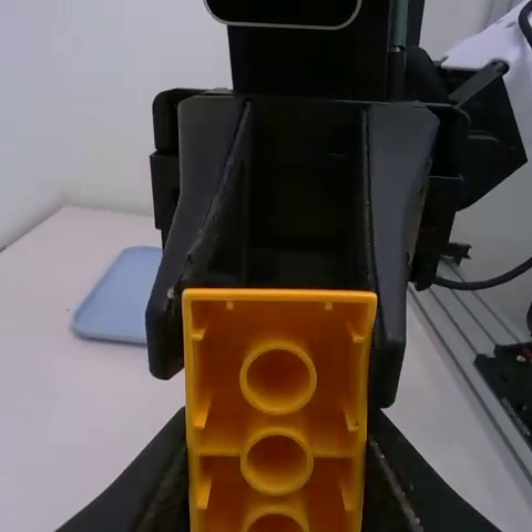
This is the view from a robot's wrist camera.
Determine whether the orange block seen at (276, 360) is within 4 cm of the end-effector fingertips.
Yes
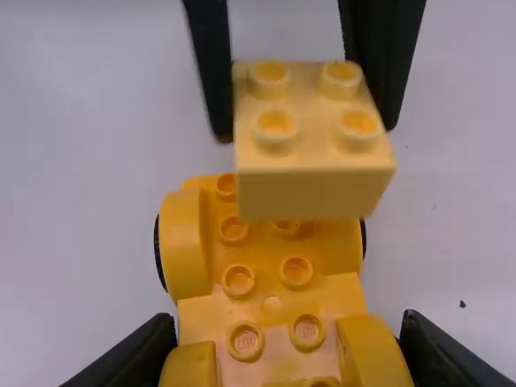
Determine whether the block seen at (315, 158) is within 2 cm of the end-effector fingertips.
No
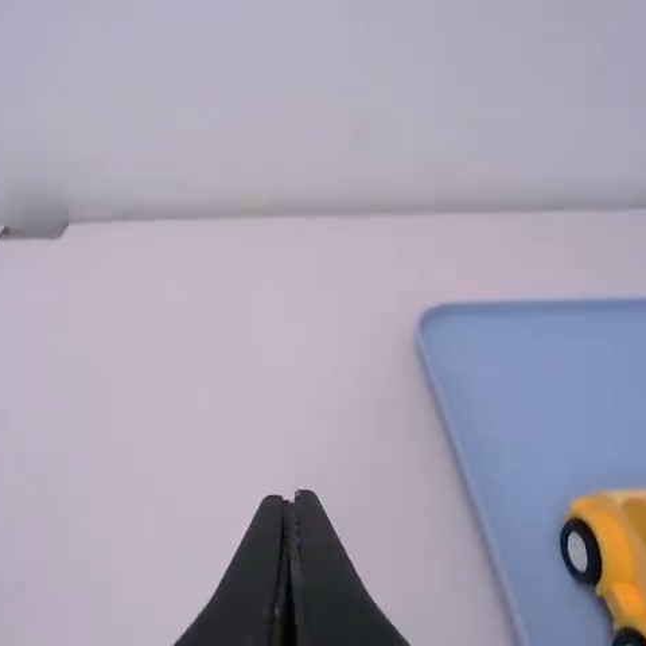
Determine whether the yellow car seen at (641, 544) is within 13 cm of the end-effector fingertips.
No
